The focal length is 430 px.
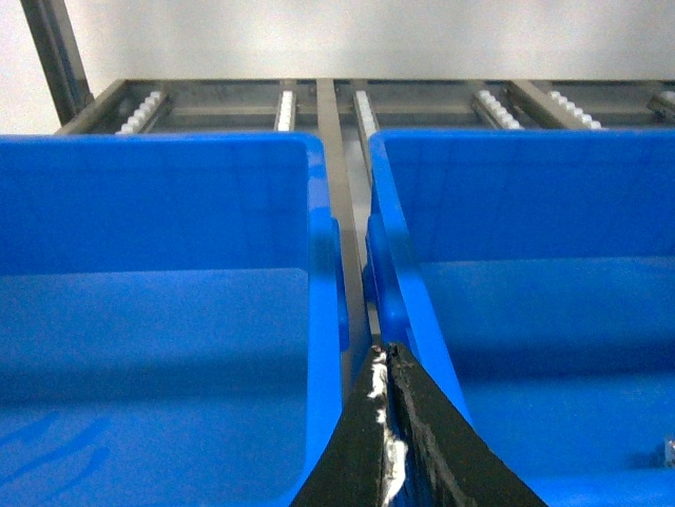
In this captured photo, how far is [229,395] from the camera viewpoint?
1.201 ft

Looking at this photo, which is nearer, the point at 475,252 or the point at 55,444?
the point at 55,444

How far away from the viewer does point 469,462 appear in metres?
0.066

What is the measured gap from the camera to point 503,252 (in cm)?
48.6

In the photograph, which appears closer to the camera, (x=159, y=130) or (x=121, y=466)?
(x=121, y=466)

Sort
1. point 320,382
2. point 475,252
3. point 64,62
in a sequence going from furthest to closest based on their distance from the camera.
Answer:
1. point 64,62
2. point 475,252
3. point 320,382

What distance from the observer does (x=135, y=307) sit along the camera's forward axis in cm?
43.3

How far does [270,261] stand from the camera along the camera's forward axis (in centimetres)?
46.5

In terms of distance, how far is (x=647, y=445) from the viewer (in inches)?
13.41

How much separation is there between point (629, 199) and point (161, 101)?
34.92 inches

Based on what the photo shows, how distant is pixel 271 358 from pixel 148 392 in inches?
4.27

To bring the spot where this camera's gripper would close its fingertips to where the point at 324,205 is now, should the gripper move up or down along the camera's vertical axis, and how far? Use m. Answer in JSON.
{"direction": "up", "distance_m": 0.065}

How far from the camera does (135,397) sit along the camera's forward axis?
36.4 centimetres

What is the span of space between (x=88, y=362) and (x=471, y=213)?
1.310 feet

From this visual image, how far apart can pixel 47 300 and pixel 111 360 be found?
0.115 m

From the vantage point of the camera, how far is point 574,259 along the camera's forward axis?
501 millimetres

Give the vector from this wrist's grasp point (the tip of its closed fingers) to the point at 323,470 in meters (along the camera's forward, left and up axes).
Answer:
(-0.036, 0.012, -0.009)

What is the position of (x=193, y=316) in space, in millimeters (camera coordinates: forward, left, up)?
(427, 154, -52)

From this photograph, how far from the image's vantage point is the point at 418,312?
0.228 meters

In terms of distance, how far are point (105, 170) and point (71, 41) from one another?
585 millimetres

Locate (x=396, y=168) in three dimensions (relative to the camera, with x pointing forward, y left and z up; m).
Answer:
(0.405, -0.046, 0.091)

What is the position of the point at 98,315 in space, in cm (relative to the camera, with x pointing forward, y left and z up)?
(42.6, 25.0, -5.1)

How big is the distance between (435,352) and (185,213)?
0.308 meters

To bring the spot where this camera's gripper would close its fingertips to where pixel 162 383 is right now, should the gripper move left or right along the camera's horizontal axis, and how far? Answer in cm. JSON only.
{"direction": "left", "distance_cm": 17.1}

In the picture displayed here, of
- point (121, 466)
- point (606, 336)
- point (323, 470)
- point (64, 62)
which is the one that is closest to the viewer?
point (323, 470)

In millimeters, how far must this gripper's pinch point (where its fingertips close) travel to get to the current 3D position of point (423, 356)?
112

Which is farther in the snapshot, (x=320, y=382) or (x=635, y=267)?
(x=635, y=267)
